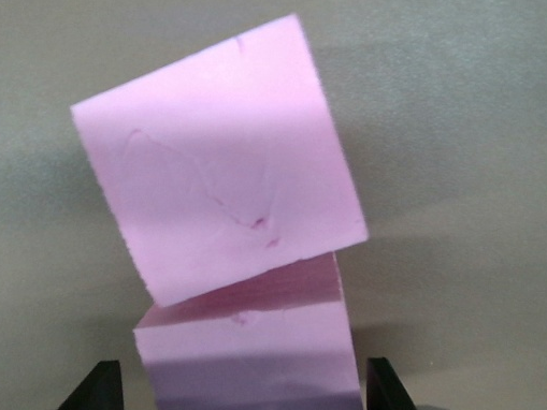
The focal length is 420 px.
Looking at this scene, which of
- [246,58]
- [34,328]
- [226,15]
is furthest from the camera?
[34,328]

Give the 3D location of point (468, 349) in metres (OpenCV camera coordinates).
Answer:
(0.082, 0.061, 0.174)

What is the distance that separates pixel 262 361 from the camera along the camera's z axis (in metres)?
0.121

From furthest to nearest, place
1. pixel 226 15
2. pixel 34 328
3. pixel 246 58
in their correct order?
pixel 34 328
pixel 226 15
pixel 246 58

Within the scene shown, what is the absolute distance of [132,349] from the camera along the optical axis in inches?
7.33

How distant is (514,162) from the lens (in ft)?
0.516

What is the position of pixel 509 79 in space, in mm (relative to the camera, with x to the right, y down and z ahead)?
(86, -46, 152)

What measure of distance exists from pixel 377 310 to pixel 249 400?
73mm

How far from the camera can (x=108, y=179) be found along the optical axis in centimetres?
11.2

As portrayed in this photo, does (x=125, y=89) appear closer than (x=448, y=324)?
Yes

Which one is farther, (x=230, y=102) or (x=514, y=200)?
(x=514, y=200)

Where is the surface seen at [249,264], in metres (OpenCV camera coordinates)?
(-0.006, 0.016, 0.113)

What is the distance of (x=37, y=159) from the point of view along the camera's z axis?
171 mm

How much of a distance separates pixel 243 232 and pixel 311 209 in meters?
0.019

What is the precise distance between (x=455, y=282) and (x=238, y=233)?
0.104 metres

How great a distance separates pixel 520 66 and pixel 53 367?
0.234 m

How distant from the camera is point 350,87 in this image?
0.513 ft

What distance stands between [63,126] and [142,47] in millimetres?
46

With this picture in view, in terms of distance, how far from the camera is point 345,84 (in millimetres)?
156

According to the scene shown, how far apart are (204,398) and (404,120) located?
0.392 ft

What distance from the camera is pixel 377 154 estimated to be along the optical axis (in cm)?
16.1

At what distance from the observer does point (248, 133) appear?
106 millimetres

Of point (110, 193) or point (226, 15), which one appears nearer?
point (110, 193)
